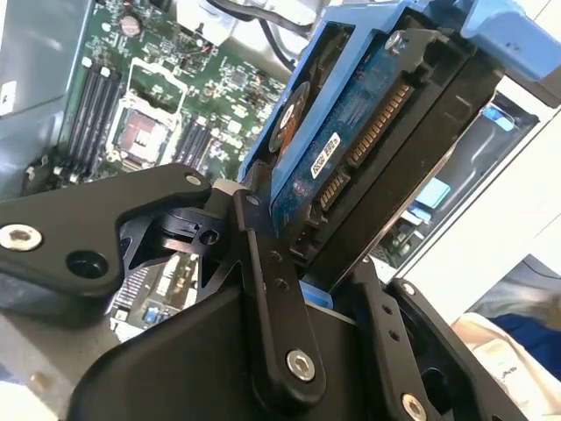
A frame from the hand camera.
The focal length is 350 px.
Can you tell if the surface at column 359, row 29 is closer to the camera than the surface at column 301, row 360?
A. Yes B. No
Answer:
B
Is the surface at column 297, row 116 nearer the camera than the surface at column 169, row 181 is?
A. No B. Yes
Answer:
A
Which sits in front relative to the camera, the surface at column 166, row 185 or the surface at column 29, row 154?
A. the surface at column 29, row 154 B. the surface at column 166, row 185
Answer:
B
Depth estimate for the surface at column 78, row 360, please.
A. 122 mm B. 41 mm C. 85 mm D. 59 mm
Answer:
D
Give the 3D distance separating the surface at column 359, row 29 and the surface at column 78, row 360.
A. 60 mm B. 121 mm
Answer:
B
